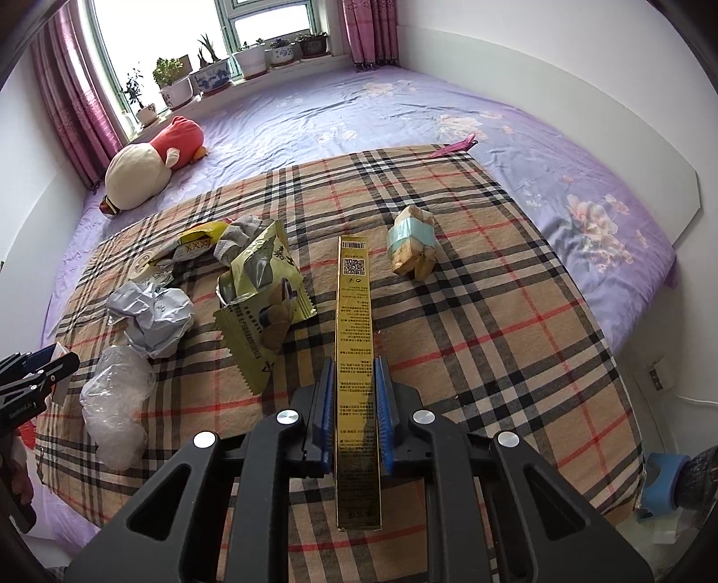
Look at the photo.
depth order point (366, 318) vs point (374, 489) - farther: point (366, 318)
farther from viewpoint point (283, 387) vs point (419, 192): point (419, 192)
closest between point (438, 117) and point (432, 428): point (432, 428)
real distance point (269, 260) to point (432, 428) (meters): 0.104
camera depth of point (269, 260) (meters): 0.131
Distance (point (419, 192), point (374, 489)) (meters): 0.231
